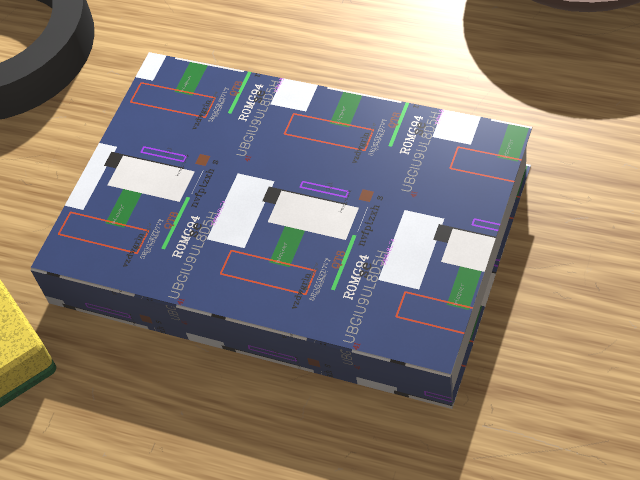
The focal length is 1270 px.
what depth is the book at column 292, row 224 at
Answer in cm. 58.1 cm.
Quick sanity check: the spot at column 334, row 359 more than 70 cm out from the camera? No.
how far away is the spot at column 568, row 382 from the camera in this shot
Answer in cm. 55.4 cm.
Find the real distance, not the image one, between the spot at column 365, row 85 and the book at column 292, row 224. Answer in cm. 11.6 cm.
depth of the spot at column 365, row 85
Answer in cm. 66.3 cm.
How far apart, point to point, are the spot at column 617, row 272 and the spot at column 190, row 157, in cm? 20.8 cm.
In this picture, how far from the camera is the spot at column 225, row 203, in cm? 59.2 cm.
